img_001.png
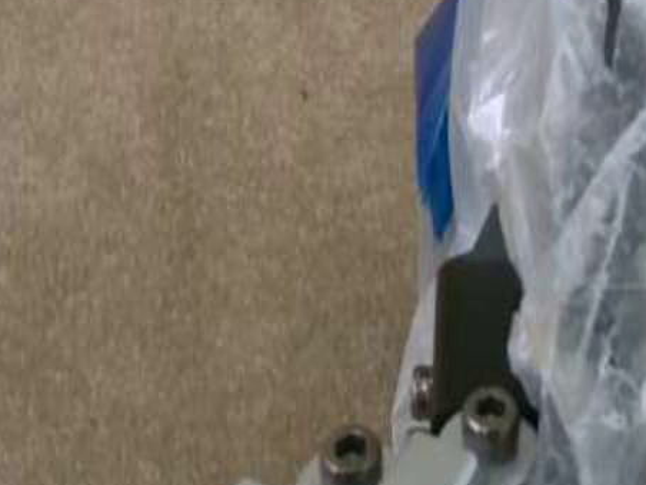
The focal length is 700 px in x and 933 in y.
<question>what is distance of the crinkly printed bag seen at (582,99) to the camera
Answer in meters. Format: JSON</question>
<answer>{"result_m": 0.092}</answer>
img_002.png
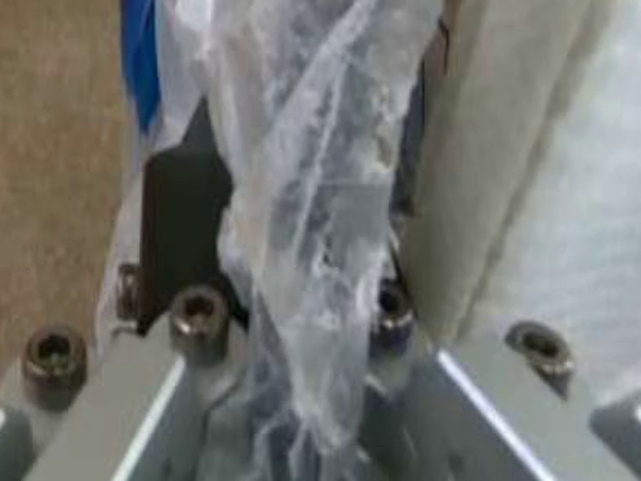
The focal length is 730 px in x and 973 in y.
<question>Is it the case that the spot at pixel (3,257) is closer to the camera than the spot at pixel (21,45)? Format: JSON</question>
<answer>{"result": true}</answer>
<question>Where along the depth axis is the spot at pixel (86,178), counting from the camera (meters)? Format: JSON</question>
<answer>{"result_m": 0.545}</answer>
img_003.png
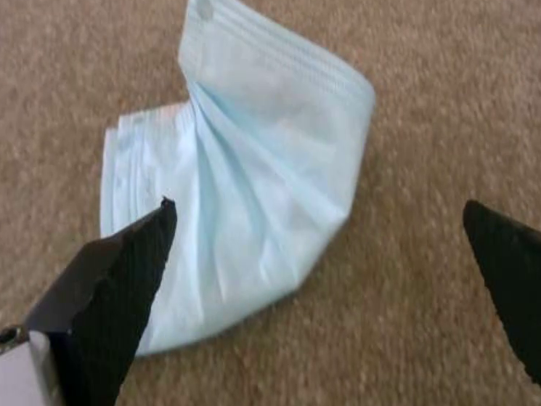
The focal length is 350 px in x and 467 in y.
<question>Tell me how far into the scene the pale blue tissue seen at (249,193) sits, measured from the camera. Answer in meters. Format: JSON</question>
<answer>{"result_m": 0.146}</answer>
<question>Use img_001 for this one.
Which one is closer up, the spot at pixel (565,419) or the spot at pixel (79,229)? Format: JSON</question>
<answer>{"result": "spot at pixel (565,419)"}</answer>
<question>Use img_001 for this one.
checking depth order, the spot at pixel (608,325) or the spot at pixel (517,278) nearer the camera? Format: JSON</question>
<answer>{"result": "spot at pixel (608,325)"}</answer>
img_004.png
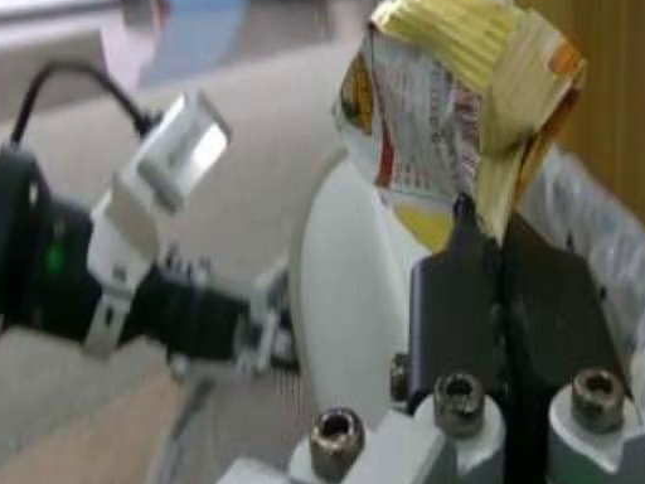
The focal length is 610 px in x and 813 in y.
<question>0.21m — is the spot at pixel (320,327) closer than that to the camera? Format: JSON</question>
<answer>{"result": false}</answer>
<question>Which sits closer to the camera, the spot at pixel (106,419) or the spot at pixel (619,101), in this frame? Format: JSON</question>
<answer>{"result": "spot at pixel (619,101)"}</answer>
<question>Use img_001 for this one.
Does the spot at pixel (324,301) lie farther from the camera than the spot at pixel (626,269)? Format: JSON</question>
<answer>{"result": true}</answer>
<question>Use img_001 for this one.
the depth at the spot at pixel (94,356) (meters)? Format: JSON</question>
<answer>{"result_m": 0.418}</answer>
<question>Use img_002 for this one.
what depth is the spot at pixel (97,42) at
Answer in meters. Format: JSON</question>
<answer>{"result_m": 0.603}</answer>
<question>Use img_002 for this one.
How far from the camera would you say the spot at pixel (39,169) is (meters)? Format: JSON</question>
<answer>{"result_m": 0.528}</answer>
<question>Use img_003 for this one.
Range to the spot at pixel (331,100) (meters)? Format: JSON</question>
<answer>{"result_m": 0.126}</answer>
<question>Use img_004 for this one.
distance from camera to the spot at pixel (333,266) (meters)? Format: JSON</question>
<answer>{"result_m": 0.283}</answer>
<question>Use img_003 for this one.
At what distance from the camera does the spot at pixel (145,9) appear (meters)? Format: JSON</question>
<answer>{"result_m": 0.256}</answer>
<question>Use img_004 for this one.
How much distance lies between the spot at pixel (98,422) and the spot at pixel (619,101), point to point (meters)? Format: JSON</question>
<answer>{"result_m": 0.847}</answer>
